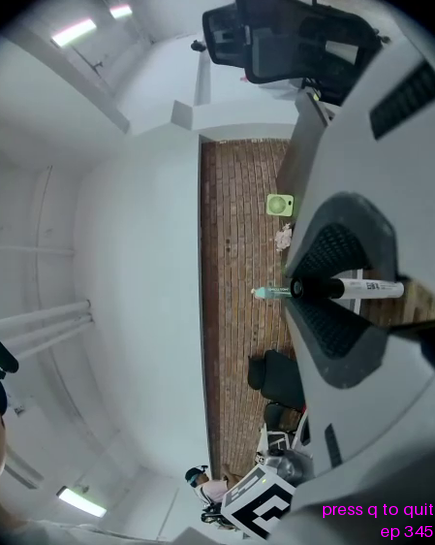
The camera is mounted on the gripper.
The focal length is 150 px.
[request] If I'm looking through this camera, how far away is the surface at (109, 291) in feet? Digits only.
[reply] 4.2
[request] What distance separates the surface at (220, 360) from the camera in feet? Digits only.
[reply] 4.1
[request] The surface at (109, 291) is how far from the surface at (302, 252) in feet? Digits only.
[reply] 5.5
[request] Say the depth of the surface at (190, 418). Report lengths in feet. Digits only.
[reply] 3.8
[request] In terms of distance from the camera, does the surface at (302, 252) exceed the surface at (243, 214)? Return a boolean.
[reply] false
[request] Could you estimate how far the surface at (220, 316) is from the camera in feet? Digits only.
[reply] 4.1
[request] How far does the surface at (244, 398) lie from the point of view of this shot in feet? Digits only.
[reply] 4.0
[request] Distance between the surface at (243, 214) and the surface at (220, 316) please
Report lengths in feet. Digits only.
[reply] 3.0
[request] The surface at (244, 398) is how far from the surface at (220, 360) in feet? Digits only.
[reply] 1.8
